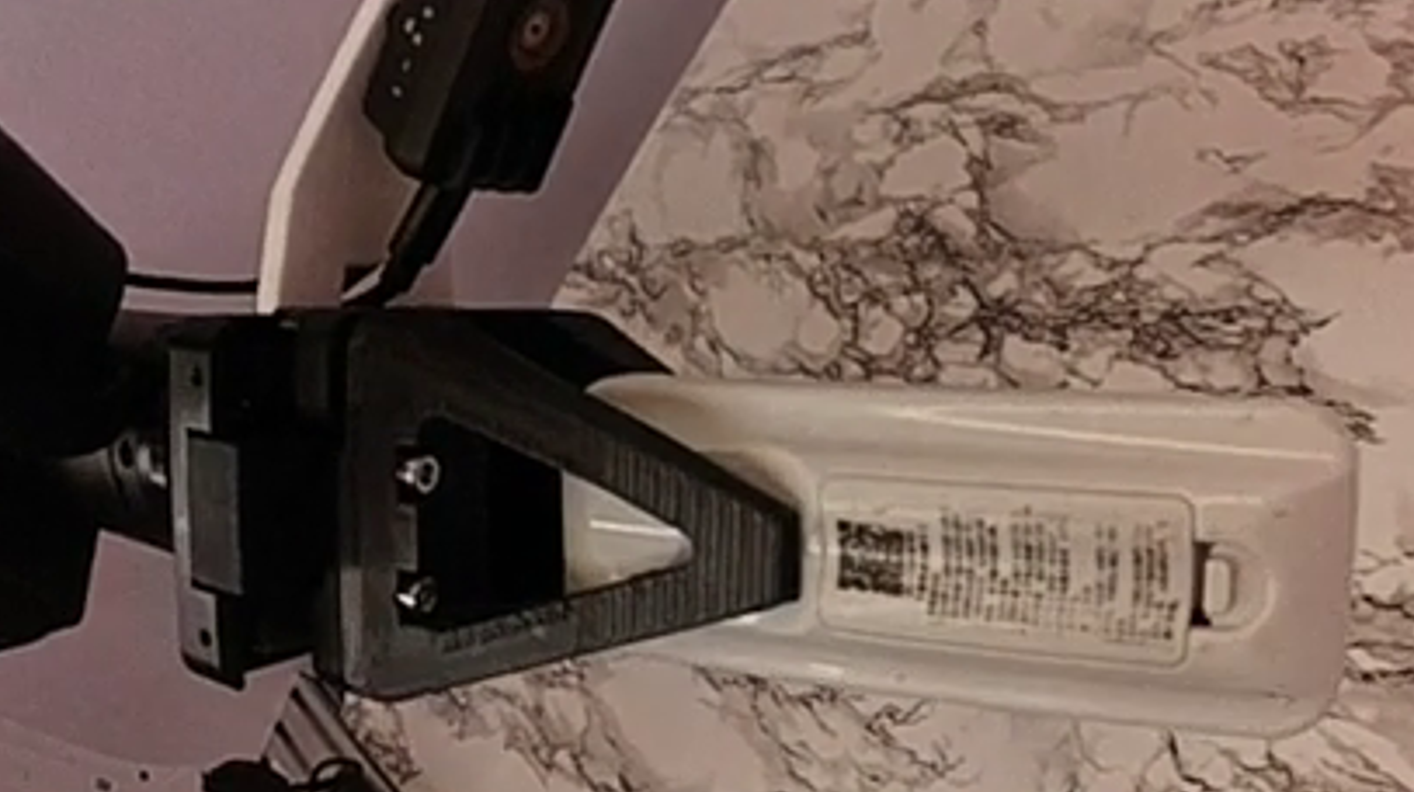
[request] will need to grip the white label located at (1071,574), how wide is it
Options: 0.012 meters | 0.023 meters
[reply] 0.023 meters
[request] What does the white label located at (1071,574) measure lengthwise?
Options: 0.016 meters | 0.009 meters | 0.054 meters | 0.029 meters
[reply] 0.054 meters
